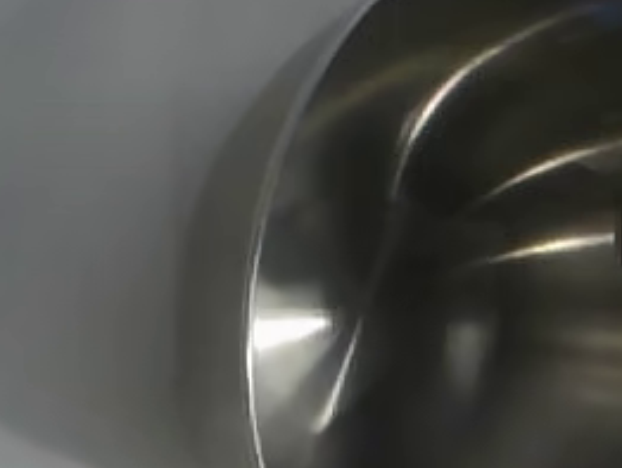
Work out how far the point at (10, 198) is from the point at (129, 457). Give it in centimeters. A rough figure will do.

Roughly 9 cm.

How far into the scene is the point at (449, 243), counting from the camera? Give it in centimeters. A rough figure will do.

Looks like 40 cm.

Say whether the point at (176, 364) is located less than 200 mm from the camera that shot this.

No

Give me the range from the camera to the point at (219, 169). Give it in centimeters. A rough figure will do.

I'd estimate 37 cm.

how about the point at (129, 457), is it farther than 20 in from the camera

No

